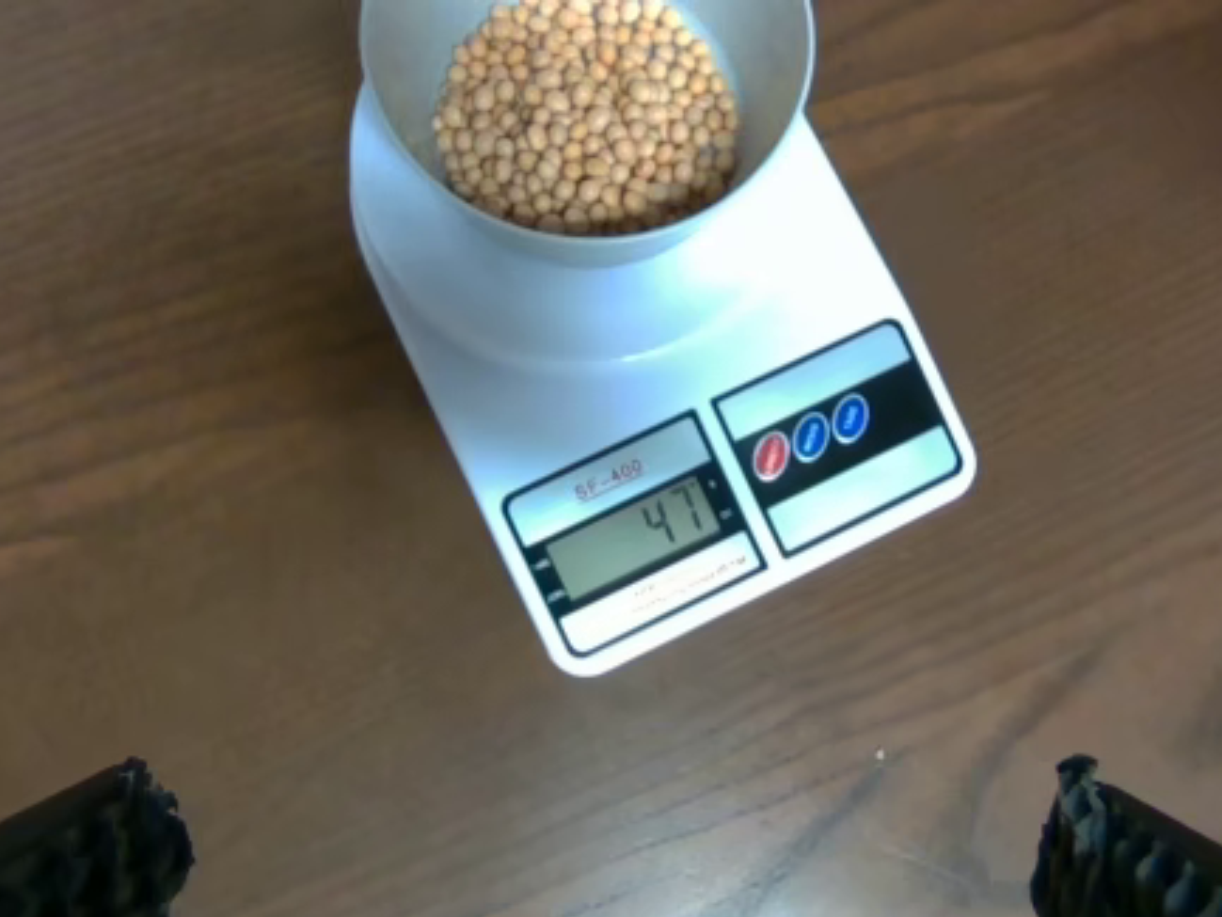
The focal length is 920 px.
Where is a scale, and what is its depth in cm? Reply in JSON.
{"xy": [695, 407], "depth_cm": 28.9}
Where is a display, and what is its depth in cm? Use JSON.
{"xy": [661, 523], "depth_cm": 28.8}
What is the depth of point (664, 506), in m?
0.288
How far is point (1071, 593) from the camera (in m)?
0.307
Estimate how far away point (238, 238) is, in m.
0.313
